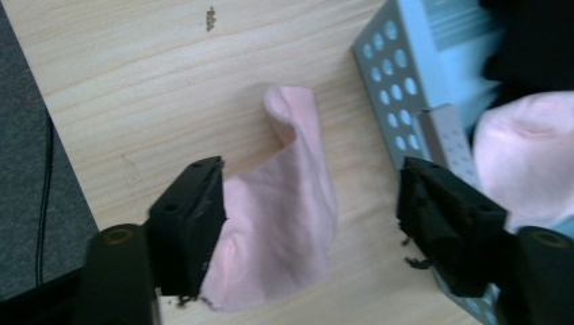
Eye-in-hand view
| the spot at pixel (202, 183)-the spot at pixel (100, 68) closer to camera | The spot at pixel (202, 183) |
| the spot at pixel (188, 247)-the spot at pixel (169, 23) closer to camera | The spot at pixel (188, 247) |
| the spot at pixel (23, 127)-the spot at pixel (523, 80) closer to camera | The spot at pixel (523, 80) |
| line length the spot at pixel (475, 41) to the spot at pixel (523, 80) | 4.3 cm |
| camera range to the spot at pixel (475, 41) | 21.1 cm |
| measured distance the spot at pixel (169, 23) to the spot at pixel (188, 247) | 16.5 cm |
